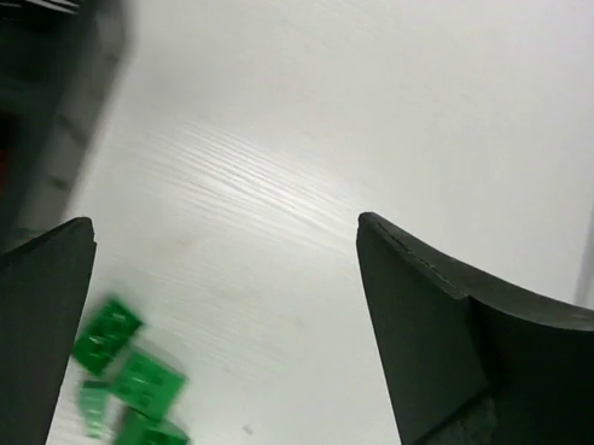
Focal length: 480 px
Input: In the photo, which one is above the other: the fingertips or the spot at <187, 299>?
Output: In the photo, the fingertips are above the spot at <187, 299>.
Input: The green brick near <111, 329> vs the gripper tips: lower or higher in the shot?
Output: The green brick near <111, 329> is lower in the shot.
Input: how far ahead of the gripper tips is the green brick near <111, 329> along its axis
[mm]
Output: About 41 mm along the axis.
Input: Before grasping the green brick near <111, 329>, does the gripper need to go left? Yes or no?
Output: yes
